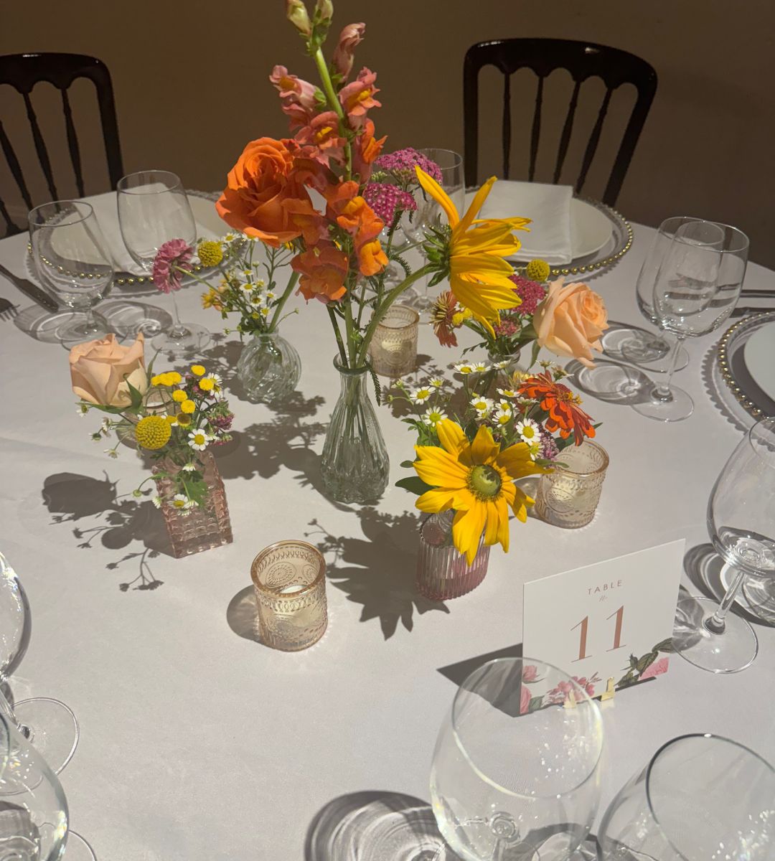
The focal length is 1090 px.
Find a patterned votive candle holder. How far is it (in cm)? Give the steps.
Location: (290, 595)
Endpoints: (288, 541), (293, 651)
Span in pixels = √((293 - 288)² + (651 - 541)²) = 110 px
True span ≈ 9.4 cm
Depth = focal length × true span / span in pixels = 1090 × 9.4 / 110 = 93.1 cm
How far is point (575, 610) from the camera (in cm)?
86.8
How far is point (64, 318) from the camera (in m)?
1.345
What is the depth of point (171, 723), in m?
0.889
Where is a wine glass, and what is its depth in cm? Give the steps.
Location: (694, 300)
Endpoints: (658, 419), (716, 224)
Span in pixels = √((716 - 658)² + (419 - 224)²) = 203 px
True span ≈ 21.2 cm
Depth = focal length × true span / span in pixels = 1090 × 21.2 / 203 = 113.8 cm
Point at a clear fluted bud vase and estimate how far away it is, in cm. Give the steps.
Location: (354, 443)
Endpoints: (353, 369), (354, 500)
Span in pixels = √((354 - 353)² + (500 - 369)²) = 131 px
True span ≈ 12.5 cm
Depth = focal length × true span / span in pixels = 1090 × 12.5 / 131 = 104.0 cm
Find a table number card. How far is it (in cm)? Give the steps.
Location: (606, 618)
Endpoints: (524, 654), (679, 582)
Span in pixels = √((679 - 524)² + (654 - 582)²) = 171 px
True span ≈ 13.8 cm
Depth = focal length × true span / span in pixels = 1090 × 13.8 / 171 = 88.0 cm
